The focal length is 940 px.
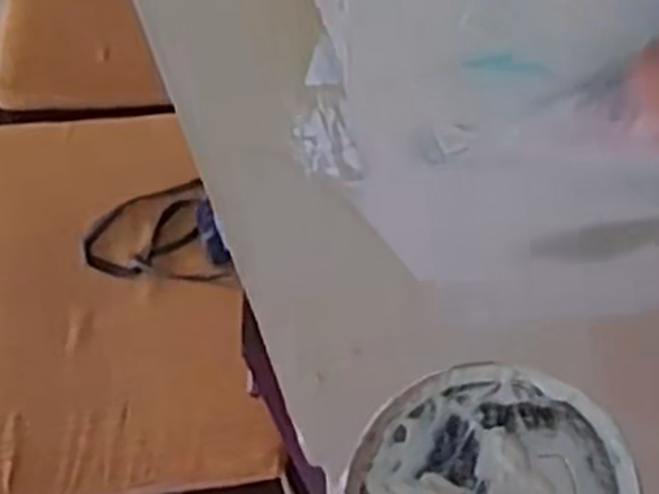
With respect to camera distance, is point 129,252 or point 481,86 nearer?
point 481,86

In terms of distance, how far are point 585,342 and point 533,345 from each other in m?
0.037

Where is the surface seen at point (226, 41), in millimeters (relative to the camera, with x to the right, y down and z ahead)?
(-42, -87, 436)

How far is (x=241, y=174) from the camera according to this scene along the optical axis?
0.506 m

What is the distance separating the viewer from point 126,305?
136.7 cm

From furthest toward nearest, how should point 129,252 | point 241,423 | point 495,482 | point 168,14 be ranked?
point 129,252, point 241,423, point 495,482, point 168,14

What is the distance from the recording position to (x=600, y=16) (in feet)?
1.360

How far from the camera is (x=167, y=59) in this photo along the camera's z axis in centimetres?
44.1

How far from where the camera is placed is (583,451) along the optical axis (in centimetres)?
47.6

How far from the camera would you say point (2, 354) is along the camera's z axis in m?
1.353

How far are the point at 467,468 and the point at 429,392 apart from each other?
4.4 cm

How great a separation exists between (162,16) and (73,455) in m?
0.948

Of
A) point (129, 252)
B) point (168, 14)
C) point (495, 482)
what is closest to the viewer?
point (168, 14)

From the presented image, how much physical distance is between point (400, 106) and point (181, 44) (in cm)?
10.4

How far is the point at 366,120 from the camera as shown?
477 mm

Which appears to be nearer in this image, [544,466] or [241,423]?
[544,466]

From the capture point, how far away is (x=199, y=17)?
1.387 ft

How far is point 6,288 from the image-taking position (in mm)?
1406

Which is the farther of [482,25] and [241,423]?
[241,423]

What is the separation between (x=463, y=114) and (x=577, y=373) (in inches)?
10.22

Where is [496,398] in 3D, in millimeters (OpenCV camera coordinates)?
(87, 79, 486)

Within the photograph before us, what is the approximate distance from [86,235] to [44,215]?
6.6 centimetres

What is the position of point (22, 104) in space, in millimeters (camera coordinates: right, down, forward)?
(-463, -211, 1599)
